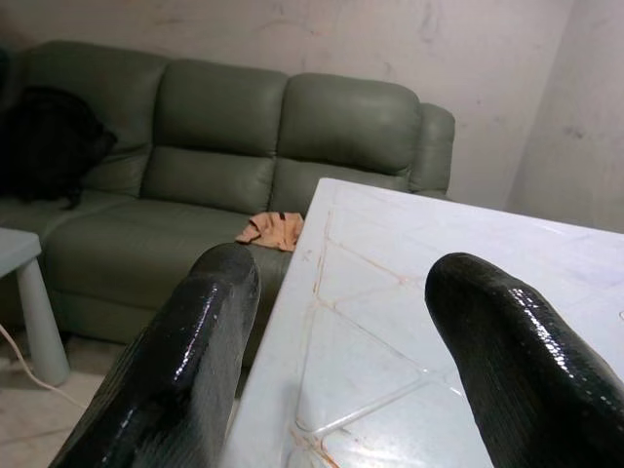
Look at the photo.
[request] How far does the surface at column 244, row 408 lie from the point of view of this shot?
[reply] Approx. 24.2cm.
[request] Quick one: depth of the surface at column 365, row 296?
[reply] Approx. 39.4cm.
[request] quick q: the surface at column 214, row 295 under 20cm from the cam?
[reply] Yes.
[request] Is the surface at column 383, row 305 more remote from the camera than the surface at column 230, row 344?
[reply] Yes.
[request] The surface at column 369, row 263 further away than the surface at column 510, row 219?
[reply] No.
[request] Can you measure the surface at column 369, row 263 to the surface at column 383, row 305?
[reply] Approx. 9.0cm.
